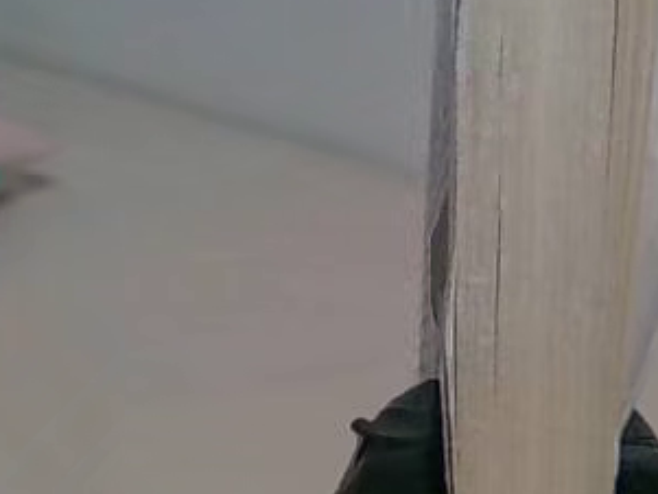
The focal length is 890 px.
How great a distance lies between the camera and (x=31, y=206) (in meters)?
0.827

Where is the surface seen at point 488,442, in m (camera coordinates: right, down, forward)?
(0.014, 0.017, 0.075)

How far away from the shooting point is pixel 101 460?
56.5 centimetres

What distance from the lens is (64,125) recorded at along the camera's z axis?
937mm

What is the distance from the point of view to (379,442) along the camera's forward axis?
0.087 metres

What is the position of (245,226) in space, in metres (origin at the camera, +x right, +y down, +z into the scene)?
(-0.076, -0.018, 0.832)

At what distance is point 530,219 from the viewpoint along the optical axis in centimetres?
8.0

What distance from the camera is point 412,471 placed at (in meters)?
0.081

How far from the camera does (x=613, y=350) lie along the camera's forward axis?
0.250 feet

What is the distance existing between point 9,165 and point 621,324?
0.784m

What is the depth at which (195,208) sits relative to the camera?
2.778ft

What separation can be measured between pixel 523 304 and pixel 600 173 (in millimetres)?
14

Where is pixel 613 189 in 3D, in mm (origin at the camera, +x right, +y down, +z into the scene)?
(26, -5, 80)

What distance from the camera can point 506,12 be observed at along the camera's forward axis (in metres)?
0.083
